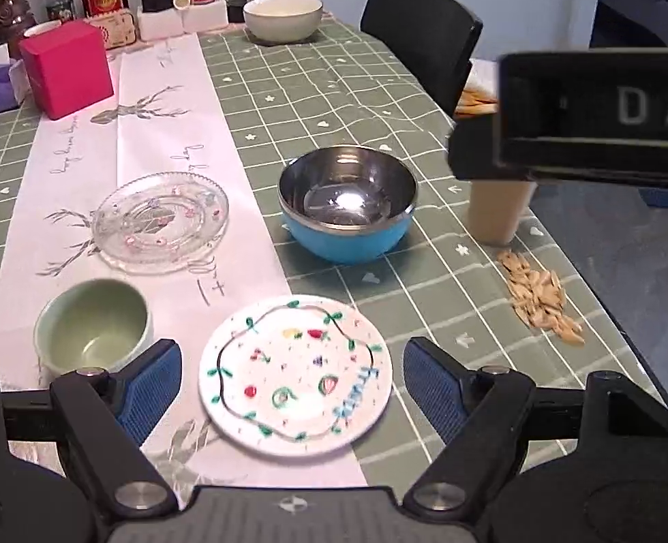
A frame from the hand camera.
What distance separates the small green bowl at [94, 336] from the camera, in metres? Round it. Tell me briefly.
The z-distance from the camera to the small green bowl at [94, 336] is 0.39 metres.
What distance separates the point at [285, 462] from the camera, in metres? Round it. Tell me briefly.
The z-distance from the camera to the point at [285, 462] is 0.34 metres.
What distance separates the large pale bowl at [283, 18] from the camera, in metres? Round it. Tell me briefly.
The z-distance from the camera to the large pale bowl at [283, 18] is 0.79 metres.
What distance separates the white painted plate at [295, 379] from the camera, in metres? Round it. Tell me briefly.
The z-distance from the camera to the white painted plate at [295, 379] is 0.38 metres.
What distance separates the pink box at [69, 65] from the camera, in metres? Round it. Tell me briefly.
The z-distance from the camera to the pink box at [69, 65] is 0.65 metres.
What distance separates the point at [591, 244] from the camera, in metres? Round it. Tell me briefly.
The z-distance from the camera to the point at [591, 244] is 1.60 metres.
